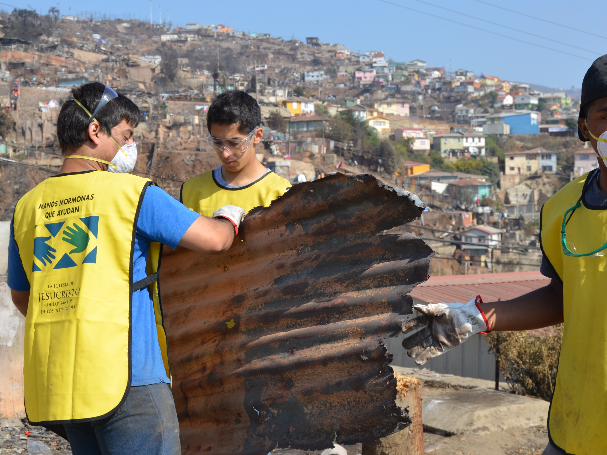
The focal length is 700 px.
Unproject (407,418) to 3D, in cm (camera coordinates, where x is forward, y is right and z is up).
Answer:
(214, 32, -59)

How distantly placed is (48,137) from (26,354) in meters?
57.4

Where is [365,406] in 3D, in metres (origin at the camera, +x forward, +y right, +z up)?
(2.24, 0.20, -0.58)

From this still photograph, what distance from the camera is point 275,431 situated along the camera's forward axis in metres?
2.37

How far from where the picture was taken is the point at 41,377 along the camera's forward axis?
2081 millimetres

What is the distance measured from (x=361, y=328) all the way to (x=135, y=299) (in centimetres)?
72

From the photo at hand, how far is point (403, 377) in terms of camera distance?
4907mm

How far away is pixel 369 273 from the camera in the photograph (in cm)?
223

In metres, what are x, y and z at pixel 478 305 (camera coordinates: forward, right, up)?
(2.23, 0.56, -0.25)

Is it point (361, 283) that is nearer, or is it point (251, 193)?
point (361, 283)

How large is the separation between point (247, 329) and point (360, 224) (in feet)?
1.77

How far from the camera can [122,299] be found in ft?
6.82

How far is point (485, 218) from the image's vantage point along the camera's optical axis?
192 ft

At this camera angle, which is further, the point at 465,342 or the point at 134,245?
the point at 465,342

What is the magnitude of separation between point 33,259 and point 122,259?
30cm

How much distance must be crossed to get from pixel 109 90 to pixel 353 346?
3.83ft

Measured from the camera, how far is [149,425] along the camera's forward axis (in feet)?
6.77

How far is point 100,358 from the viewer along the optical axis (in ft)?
6.63

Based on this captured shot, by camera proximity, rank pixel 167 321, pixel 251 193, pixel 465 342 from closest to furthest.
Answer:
pixel 167 321 → pixel 251 193 → pixel 465 342

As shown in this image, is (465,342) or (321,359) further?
(465,342)

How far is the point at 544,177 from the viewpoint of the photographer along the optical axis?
77256 millimetres

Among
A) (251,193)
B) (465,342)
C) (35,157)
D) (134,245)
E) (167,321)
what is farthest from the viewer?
(35,157)

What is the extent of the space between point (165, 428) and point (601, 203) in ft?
4.71
